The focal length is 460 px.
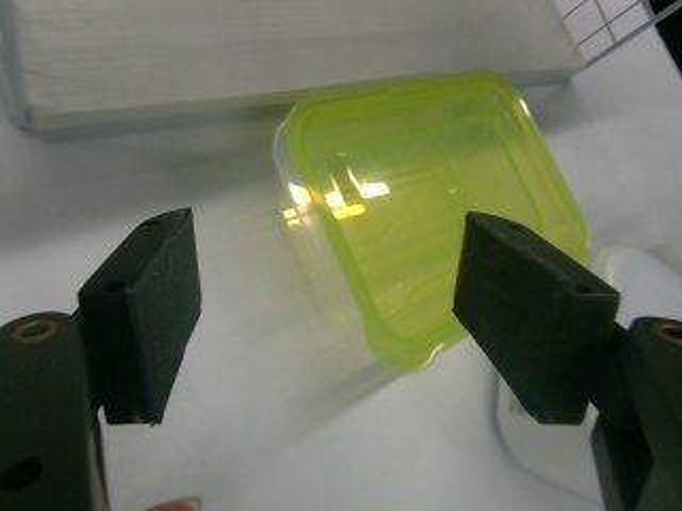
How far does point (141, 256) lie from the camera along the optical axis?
81 millimetres

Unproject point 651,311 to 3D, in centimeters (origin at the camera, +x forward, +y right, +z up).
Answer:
(22.5, 14.2, -2.6)

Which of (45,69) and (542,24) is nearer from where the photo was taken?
(45,69)

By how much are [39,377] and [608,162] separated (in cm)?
41.7

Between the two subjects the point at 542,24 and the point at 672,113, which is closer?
the point at 542,24

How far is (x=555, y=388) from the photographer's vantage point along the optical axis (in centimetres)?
8.4

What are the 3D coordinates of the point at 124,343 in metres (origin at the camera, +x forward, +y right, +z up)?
(0.072, -0.035, -0.014)

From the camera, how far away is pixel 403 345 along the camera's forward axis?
0.547 feet

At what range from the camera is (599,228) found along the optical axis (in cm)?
34.6

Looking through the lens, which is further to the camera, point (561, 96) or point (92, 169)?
point (561, 96)

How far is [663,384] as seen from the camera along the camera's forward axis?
0.211 feet

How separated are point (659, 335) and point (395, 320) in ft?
0.339

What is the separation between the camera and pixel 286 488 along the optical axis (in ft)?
0.589

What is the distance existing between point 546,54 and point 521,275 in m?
0.327

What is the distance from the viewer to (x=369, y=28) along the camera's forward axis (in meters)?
0.267

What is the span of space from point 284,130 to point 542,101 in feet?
0.868

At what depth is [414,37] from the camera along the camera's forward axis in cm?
28.5

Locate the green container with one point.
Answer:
(427, 213)
